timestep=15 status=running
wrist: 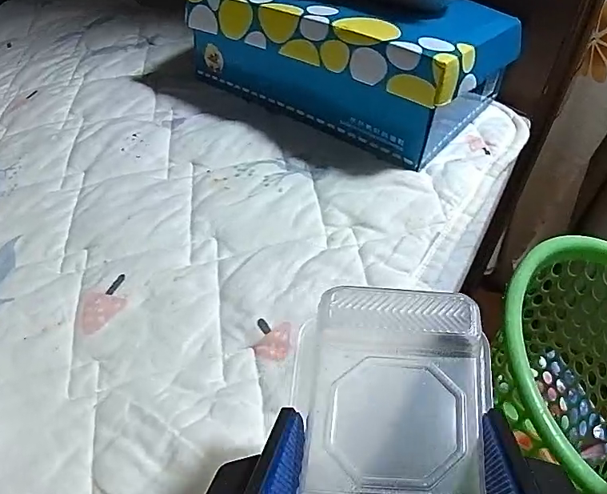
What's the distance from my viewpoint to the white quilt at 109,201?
298 mm, roughly.
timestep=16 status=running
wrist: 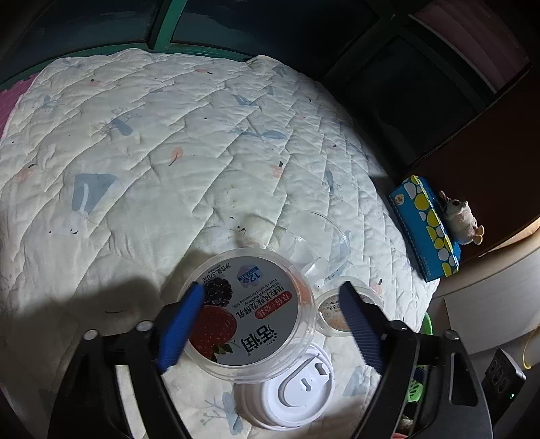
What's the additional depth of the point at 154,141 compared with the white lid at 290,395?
Roughly 59 mm.
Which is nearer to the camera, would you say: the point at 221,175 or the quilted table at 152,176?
That would be the quilted table at 152,176.
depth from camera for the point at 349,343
Its depth is about 195 mm.
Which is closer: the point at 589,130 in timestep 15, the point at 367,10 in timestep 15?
It's the point at 367,10 in timestep 15.
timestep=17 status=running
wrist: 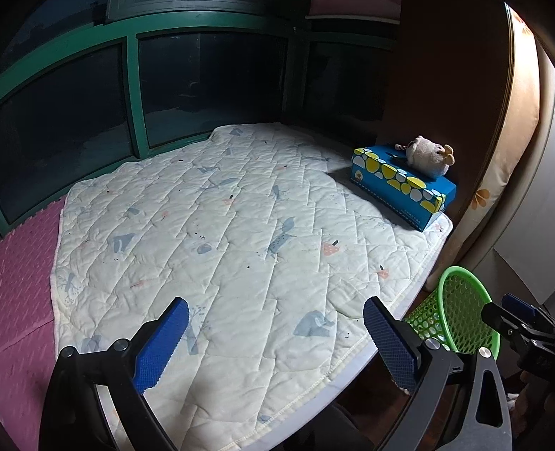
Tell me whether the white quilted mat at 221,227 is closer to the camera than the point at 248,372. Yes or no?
No
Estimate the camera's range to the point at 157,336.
Maybe 72 mm.
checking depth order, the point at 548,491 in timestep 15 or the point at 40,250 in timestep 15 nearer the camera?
Pretty sure it's the point at 548,491 in timestep 15.
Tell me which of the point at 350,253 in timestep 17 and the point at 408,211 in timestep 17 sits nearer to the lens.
the point at 350,253 in timestep 17
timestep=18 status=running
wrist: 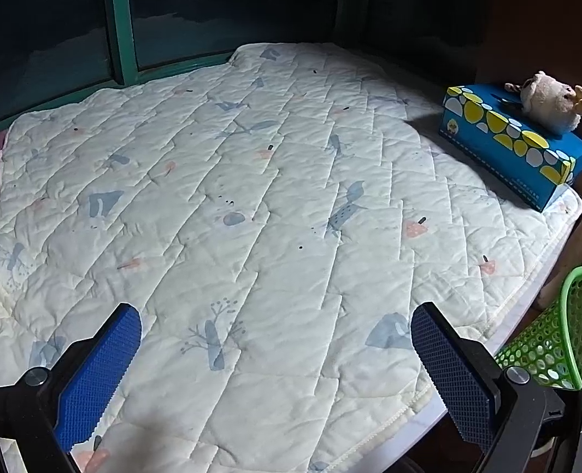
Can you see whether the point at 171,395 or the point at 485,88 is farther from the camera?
The point at 485,88 is more distant.
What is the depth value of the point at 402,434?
209 mm.
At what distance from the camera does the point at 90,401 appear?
Looks like 71 mm.
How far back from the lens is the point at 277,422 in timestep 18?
210 mm.
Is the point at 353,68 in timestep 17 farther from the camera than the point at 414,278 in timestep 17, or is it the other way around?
The point at 353,68 in timestep 17, by depth.
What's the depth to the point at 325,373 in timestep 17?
193 mm from the camera.
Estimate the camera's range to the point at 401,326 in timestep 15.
Estimated at 131 mm.
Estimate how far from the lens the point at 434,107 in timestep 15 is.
Around 279 mm.
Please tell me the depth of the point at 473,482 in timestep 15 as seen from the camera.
That's 111 mm.
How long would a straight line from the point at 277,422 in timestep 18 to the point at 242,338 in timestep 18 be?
That's roughly 74 mm.
